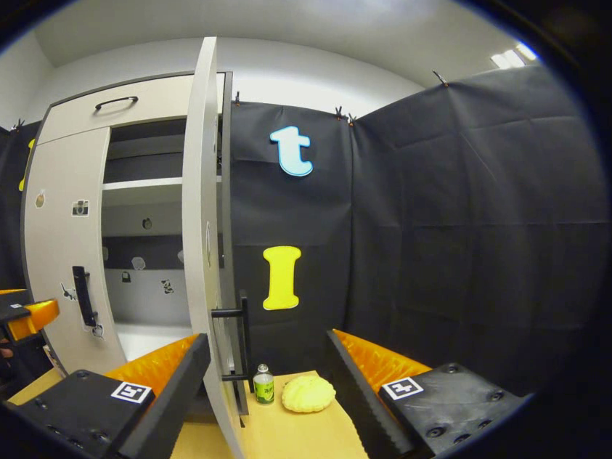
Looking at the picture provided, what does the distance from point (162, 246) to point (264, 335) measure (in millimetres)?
522

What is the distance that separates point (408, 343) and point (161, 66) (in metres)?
1.851

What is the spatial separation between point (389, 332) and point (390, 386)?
85.9 centimetres

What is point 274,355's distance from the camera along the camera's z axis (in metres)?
0.785

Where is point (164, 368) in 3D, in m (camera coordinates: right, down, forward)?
(-0.066, 0.080, 0.080)

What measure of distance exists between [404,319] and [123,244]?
3.205ft

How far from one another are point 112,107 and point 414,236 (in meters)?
0.973

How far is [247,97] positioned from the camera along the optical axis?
89.6cm

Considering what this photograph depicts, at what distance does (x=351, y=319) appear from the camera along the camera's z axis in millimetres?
928

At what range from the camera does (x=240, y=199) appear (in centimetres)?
77.6

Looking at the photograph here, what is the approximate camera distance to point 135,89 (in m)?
0.315

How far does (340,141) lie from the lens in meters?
1.005

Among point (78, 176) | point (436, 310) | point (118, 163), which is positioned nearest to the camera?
point (78, 176)

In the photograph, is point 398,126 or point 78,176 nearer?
point 78,176

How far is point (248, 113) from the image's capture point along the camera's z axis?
846mm

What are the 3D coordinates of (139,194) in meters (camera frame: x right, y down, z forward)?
(-0.355, -0.089, 0.401)

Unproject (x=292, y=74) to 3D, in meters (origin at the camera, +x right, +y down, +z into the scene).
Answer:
(-0.024, -0.990, 1.042)

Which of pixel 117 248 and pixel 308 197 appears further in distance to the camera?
pixel 308 197

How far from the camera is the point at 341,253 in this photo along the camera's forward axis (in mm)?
934

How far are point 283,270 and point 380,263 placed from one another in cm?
37.8

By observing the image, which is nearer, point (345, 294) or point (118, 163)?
point (118, 163)

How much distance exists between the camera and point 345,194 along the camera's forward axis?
38.38 inches

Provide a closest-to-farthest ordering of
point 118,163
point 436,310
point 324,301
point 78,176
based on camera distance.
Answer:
point 78,176
point 118,163
point 436,310
point 324,301
